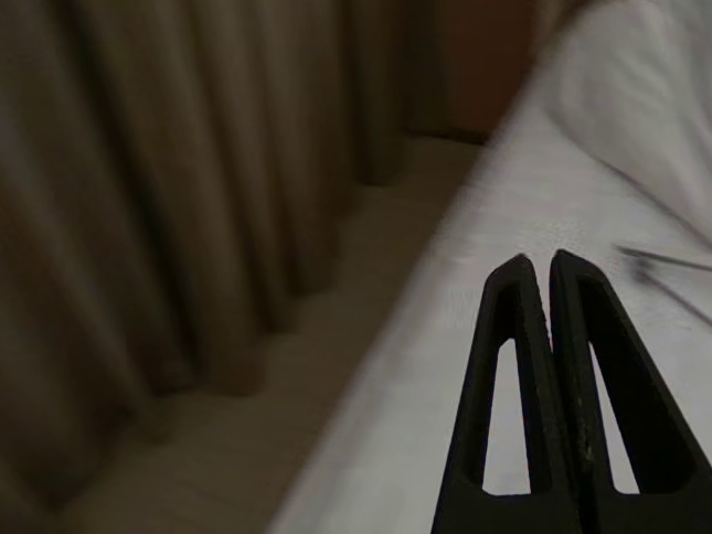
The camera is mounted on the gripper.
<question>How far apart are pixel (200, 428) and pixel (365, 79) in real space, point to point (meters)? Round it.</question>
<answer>1.0 metres</answer>
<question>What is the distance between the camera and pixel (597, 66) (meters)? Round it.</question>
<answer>1.3 metres</answer>
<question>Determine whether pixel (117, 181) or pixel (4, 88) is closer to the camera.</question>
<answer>pixel (4, 88)</answer>
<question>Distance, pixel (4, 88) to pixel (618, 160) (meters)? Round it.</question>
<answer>0.9 metres</answer>
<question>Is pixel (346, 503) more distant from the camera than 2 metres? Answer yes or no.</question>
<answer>no</answer>
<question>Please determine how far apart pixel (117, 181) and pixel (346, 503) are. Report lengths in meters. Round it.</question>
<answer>0.6 metres</answer>
